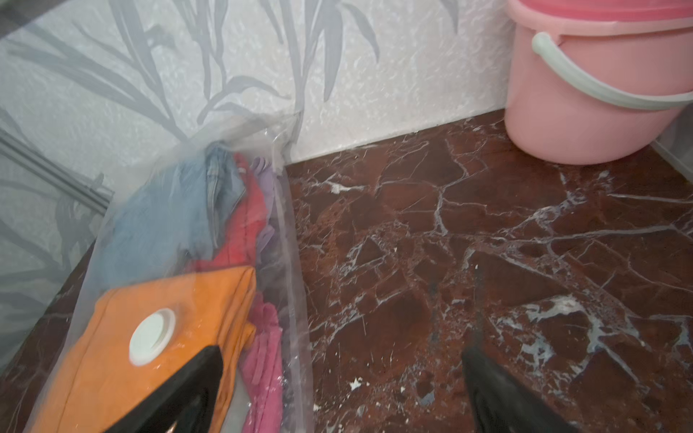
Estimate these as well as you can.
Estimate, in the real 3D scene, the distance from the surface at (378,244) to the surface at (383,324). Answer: approx 10.7 cm
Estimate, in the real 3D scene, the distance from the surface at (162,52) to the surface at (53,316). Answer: approx 55.4 cm
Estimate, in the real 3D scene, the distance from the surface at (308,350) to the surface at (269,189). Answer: approx 26.5 cm
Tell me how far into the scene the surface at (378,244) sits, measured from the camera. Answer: Roughly 36.5 cm.
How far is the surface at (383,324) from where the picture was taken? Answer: The camera is 30.1 cm from the surface at (383,324).
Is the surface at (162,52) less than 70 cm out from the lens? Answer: Yes
